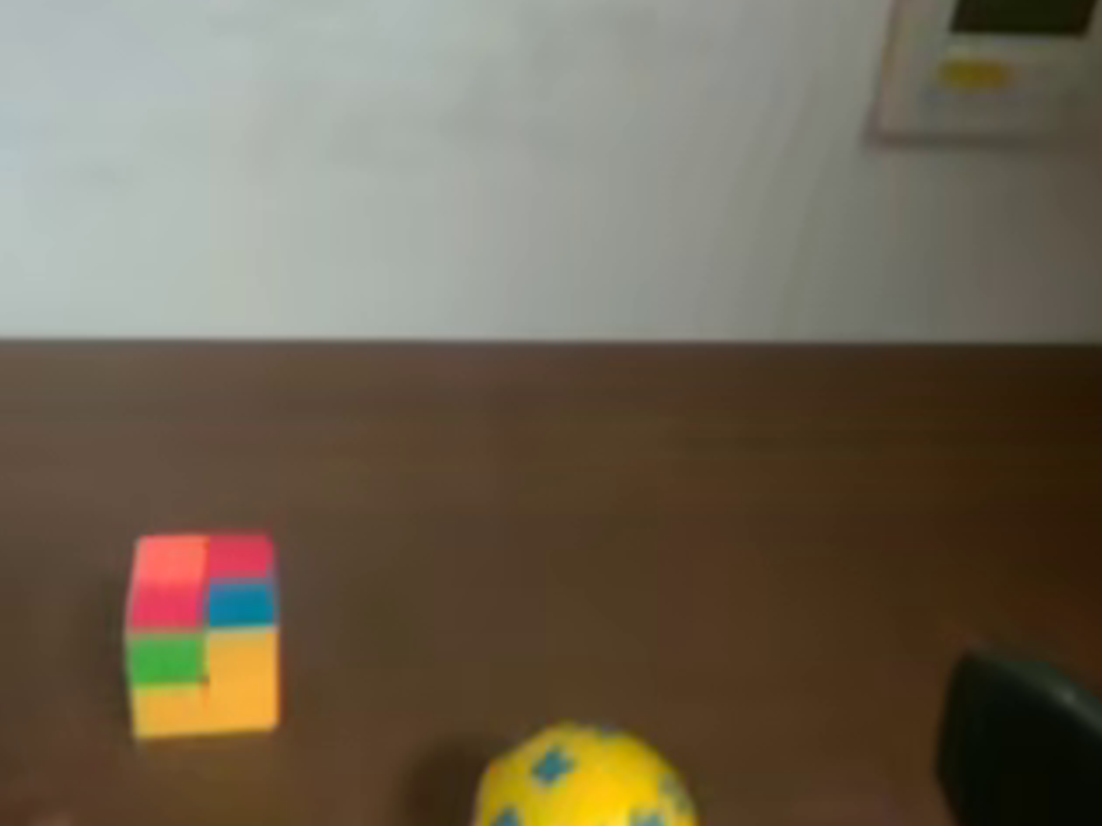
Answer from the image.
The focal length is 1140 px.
**Question:** Looking at the gripper camera image, is the multicoloured puzzle cube seen at (x=204, y=579) narrower than 0.11 metres?
**Answer:** Yes

**Question:** Taking the multicoloured puzzle cube seen at (x=204, y=579) as the fixed target, in which direction, right or left, must the toy travel within the frame?
**Answer:** Left

**Question:** When the multicoloured puzzle cube seen at (x=204, y=579) is moved to the toy, is the motion up or down in the image?
**Answer:** Down

